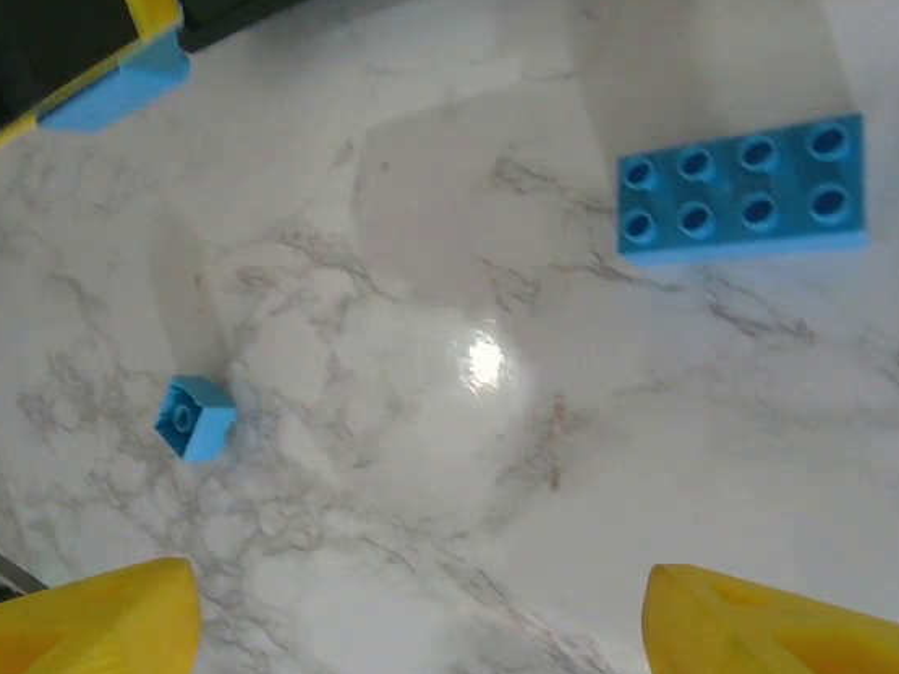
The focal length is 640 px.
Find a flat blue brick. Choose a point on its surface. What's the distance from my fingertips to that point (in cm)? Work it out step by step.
Where the fingertips would meet: pixel (421, 594), depth ≈ 9.3 cm
Flat blue brick: pixel (742, 185), depth ≈ 17.5 cm
Forward = object depth - fingertip depth = 17.5 - 9.3 = 8.2 cm
Right of the fingertips ≈ 8.9 cm
Down from the fingertips ≈ -8.1 cm
Straight-line distance = √(forward² + right² + down²) = √(8.2² + 8.9² + (-8.1)²) = 14.6 cm
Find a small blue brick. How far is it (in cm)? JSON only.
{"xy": [196, 418], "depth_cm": 30.7}
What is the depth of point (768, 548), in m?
0.182
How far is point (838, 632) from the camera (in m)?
0.070
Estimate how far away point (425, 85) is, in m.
0.268
